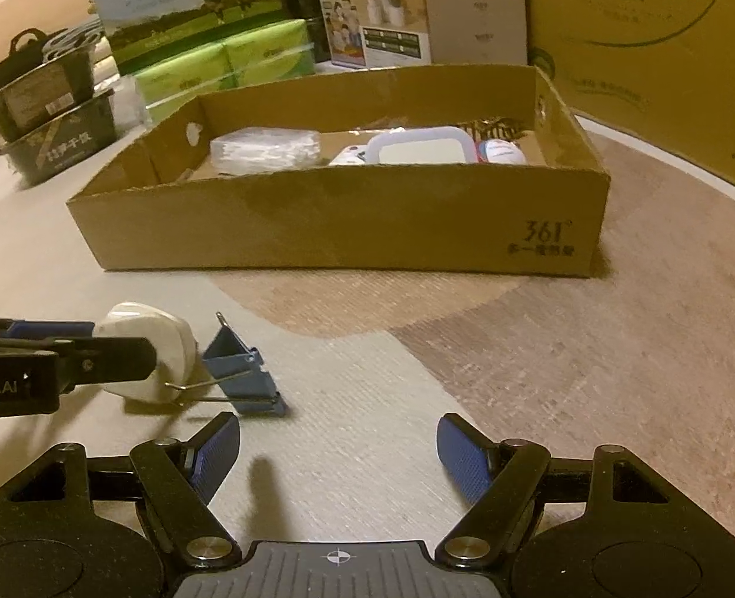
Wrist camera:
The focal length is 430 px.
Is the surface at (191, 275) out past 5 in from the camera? yes
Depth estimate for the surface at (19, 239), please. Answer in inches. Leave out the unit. 15.2
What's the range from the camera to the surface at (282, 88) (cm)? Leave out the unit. 38.4
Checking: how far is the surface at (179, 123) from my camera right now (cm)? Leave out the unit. 37.1
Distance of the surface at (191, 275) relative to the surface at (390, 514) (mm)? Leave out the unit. 199
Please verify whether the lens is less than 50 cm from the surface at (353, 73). yes
